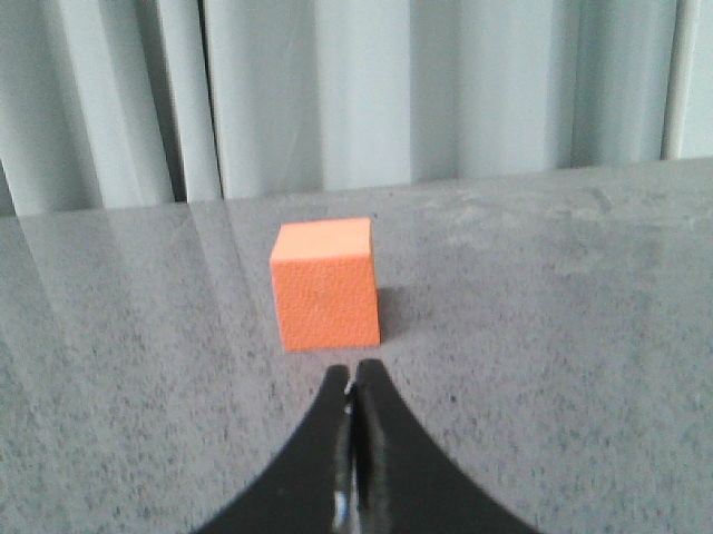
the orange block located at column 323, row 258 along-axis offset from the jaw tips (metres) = 0.19
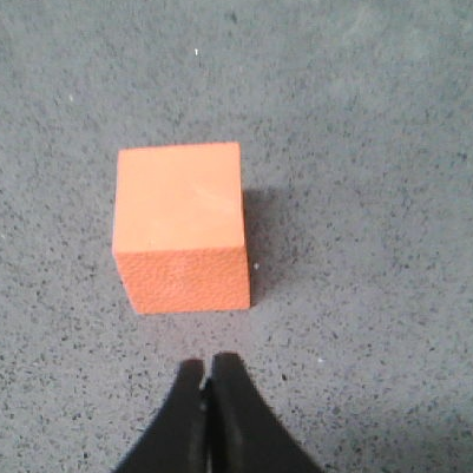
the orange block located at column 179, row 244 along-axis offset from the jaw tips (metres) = 0.14
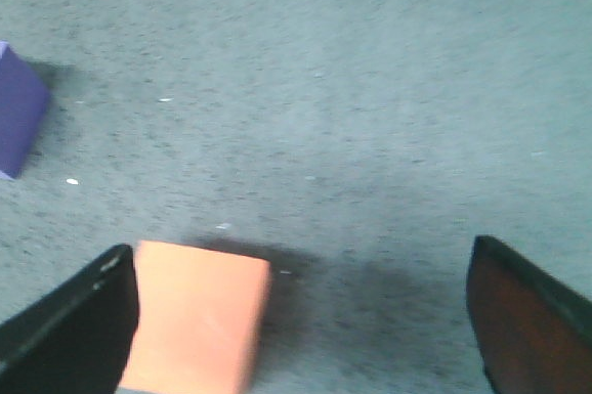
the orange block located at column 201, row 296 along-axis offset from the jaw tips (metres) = 0.09
